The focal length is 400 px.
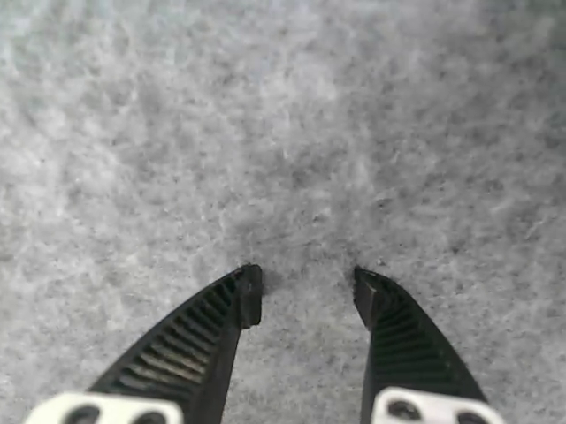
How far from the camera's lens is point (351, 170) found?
105 millimetres

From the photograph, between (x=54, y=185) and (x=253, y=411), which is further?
(x=253, y=411)

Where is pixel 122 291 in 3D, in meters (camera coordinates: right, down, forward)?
(-0.052, 0.024, 0.122)

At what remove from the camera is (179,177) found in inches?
4.20

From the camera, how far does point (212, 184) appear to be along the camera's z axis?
4.22 inches

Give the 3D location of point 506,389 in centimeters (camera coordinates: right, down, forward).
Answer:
(7.3, 6.0, 13.5)

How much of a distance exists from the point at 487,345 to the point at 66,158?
0.447 ft

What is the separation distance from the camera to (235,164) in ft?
0.344

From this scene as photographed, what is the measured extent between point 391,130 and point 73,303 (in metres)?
0.107

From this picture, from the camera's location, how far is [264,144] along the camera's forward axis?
0.336ft

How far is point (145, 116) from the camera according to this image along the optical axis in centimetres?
10.0

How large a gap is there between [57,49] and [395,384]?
107mm

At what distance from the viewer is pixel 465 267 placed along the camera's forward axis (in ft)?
0.381

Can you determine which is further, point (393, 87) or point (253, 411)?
point (253, 411)

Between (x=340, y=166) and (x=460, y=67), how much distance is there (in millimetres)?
36

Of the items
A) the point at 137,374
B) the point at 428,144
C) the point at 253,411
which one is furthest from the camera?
the point at 253,411

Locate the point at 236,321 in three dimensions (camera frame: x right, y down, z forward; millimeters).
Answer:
(-14, 28, 102)

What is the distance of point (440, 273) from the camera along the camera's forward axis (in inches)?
4.62

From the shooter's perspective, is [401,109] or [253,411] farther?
[253,411]

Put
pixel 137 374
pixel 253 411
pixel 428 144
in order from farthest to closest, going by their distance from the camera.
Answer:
pixel 253 411 → pixel 428 144 → pixel 137 374

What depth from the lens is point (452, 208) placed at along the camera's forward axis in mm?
109
